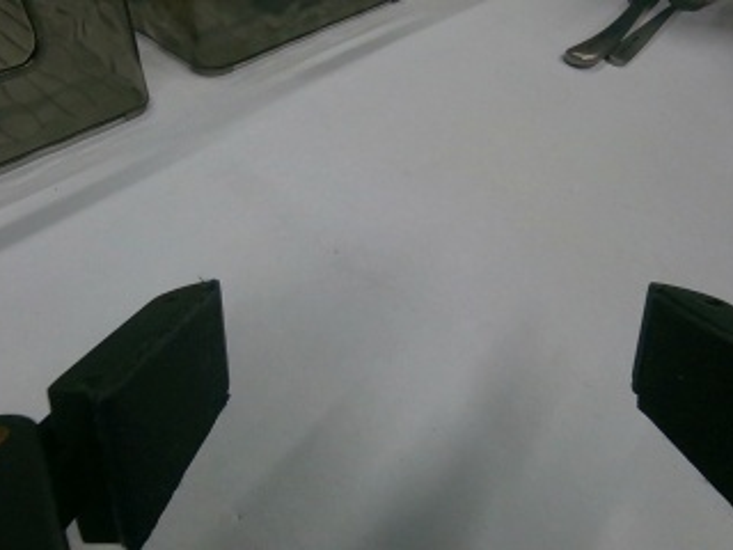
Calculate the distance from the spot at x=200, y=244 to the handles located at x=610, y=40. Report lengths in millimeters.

It's about 274 millimeters.

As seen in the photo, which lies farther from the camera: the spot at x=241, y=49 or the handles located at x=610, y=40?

Looks like the handles located at x=610, y=40.

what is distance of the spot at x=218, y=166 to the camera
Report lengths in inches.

Approximately 7.3 inches.

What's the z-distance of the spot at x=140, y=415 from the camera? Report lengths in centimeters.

Depth: 6.6 centimeters.

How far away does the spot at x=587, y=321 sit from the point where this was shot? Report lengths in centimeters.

Looks like 16.2 centimeters.

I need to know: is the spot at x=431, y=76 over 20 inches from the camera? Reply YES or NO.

NO

